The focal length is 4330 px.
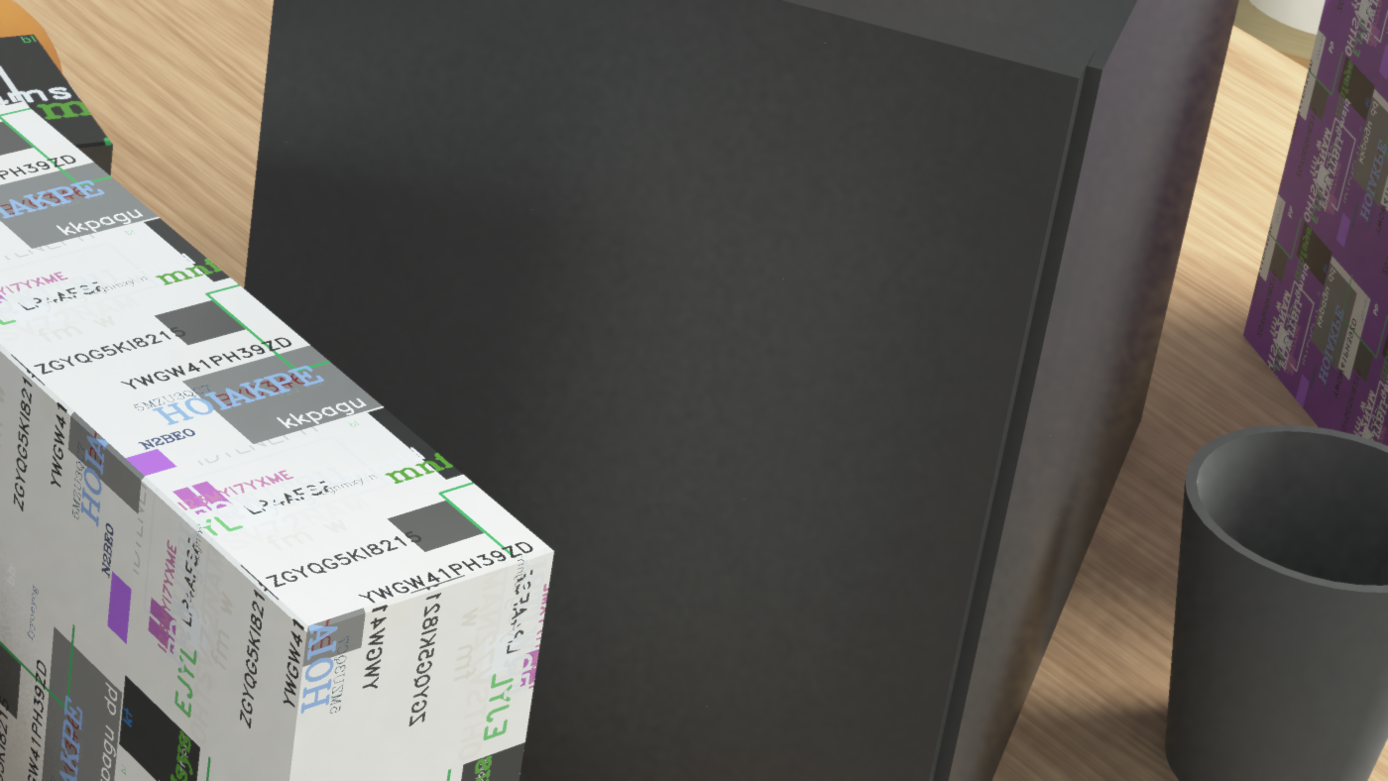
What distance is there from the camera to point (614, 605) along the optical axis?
3.245 ft

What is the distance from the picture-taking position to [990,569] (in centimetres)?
96.5

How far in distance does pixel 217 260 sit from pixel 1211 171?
339mm

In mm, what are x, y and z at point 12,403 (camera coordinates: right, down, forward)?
(-140, 3, 893)

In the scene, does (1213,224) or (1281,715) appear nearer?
(1281,715)

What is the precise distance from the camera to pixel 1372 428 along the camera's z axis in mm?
1252

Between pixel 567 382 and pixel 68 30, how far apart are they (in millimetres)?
466

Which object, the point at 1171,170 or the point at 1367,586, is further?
the point at 1171,170

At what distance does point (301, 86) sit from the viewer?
0.947m

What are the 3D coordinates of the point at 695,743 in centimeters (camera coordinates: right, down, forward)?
(0.0, 8.2, 100.1)

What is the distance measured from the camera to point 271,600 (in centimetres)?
83.0

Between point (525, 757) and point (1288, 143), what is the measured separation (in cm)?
51.0

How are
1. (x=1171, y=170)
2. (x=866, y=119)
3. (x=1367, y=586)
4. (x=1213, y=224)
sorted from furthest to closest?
(x=1213, y=224), (x=1171, y=170), (x=1367, y=586), (x=866, y=119)

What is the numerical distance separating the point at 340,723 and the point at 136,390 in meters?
0.089

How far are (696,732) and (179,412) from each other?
17.6cm

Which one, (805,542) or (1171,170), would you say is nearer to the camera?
(805,542)

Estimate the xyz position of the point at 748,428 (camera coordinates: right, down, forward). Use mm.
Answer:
(12, 8, 956)

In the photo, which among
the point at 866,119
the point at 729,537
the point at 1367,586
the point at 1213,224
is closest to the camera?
the point at 866,119

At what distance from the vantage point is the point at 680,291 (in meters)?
0.944

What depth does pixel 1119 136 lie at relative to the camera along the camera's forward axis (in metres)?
0.973

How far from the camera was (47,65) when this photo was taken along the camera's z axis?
1196 millimetres

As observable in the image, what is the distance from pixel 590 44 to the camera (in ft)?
3.023

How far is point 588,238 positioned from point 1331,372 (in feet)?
1.281
